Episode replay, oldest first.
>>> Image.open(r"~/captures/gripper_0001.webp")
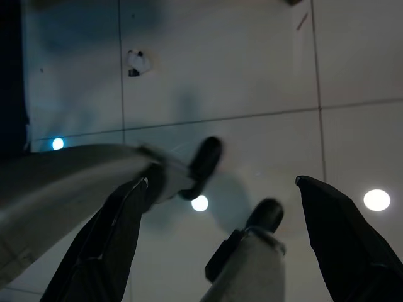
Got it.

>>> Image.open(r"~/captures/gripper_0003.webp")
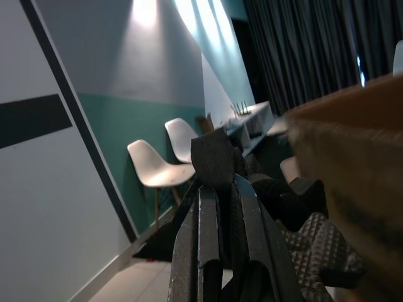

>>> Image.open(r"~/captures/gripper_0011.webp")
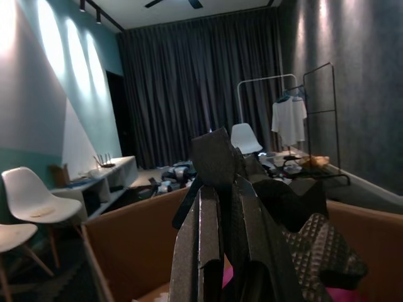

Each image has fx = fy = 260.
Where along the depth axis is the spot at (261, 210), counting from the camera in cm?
8.3
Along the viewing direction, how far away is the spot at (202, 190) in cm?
9.9
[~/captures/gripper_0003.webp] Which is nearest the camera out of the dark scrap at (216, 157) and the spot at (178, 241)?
spot at (178, 241)
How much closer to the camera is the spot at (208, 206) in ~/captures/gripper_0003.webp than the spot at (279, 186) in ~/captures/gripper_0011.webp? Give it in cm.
3.5
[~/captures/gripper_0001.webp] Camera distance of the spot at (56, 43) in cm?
95.7
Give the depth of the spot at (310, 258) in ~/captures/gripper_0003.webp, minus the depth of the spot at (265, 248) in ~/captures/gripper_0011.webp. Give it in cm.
3.9
